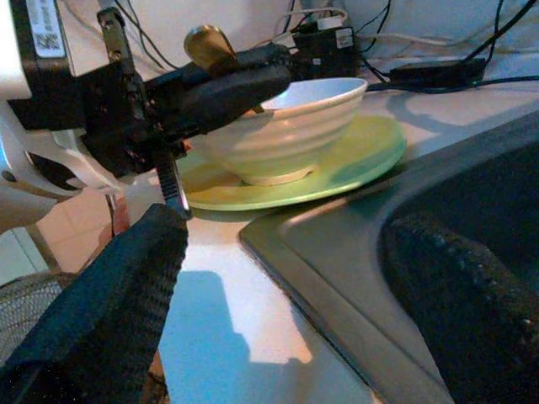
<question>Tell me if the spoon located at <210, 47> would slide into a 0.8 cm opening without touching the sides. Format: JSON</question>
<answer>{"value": false}</answer>
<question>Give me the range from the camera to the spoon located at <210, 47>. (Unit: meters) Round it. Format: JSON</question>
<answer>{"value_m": 0.16}</answer>
